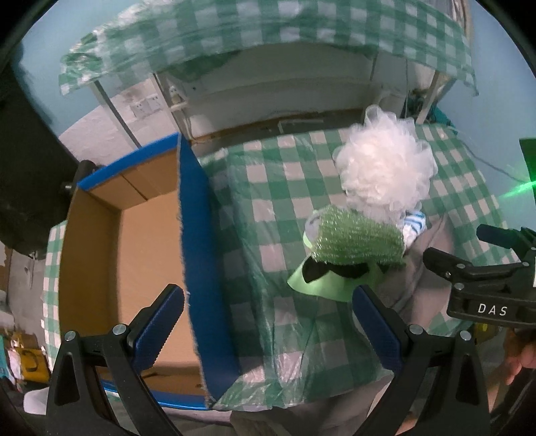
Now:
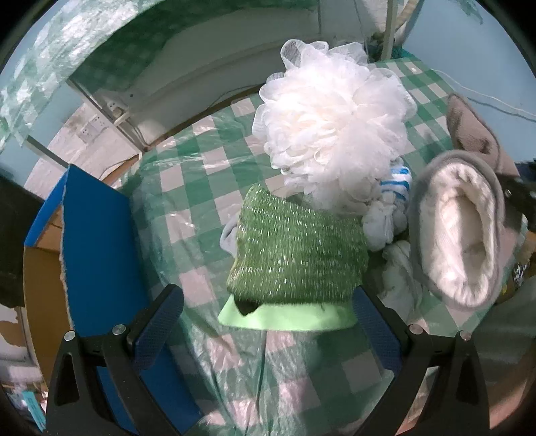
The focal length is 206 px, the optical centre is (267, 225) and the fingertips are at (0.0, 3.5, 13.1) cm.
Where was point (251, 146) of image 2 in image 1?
[321, 168]
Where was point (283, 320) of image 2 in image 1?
[333, 291]
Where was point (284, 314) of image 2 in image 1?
[336, 287]
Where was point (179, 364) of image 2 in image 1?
[235, 322]
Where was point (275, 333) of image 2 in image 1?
[325, 301]
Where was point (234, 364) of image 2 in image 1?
[291, 320]
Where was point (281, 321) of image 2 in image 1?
[332, 292]
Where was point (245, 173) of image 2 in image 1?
[314, 186]
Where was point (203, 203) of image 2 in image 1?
[283, 199]
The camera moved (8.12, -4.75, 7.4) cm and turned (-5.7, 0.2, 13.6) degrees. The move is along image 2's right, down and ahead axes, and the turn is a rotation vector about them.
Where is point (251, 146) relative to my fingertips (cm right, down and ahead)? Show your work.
Match in image 1: (321, 168)
Lens distortion: too large to triangulate
Estimated depth: about 24.1 cm
Right of the camera: about -2.0 cm
Down from the camera: about -9.8 cm
Offset = (right, down, depth) - fingertips = (-2.0, -9.8, 24.1) - (0.0, 3.5, 13.1) = (-2.0, -13.3, 11.0) cm
Between the fingers? no
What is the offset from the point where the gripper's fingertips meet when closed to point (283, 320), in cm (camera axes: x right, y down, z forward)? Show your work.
Match in image 1: (333, 291)
Lens distortion: small
Corrected for the turn = (333, 291) rotated by (5.7, -0.2, -13.6) degrees = (342, 252)
Shift in y = 252 - 320 = -68 px
Pixels from centre = 252 - 225 = 27 px
Depth = (focal length * move down - pixels from centre * move ahead) / shift = (206 * (-4.75) - 27 * 7.4) / (-68) = (-978.5 - 199.8) / (-68) = -1178.3 / (-68) = 17.3 cm
Right of the camera: about 1.5 cm
Down from the camera: about 8.7 cm
Offset = (right, down, depth) - fingertips = (1.5, 8.7, 17.3) - (0.0, 3.5, 13.1) = (1.5, 5.2, 4.2) cm
Between the fingers? no
